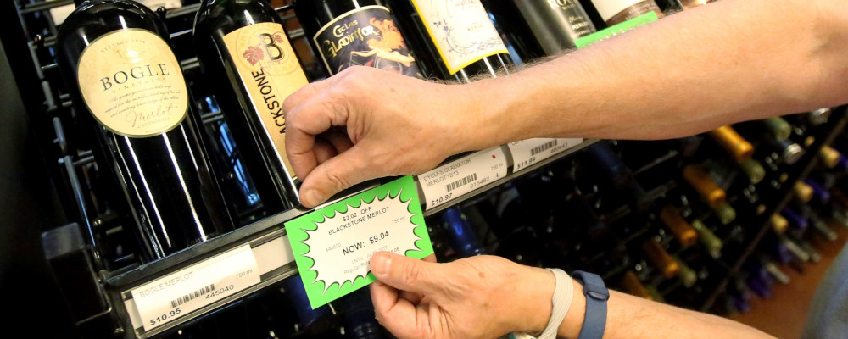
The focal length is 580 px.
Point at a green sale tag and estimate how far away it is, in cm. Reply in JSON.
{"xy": [357, 239], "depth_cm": 38.1}
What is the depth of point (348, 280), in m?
0.380
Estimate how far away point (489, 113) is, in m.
0.397
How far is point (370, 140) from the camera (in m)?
0.359
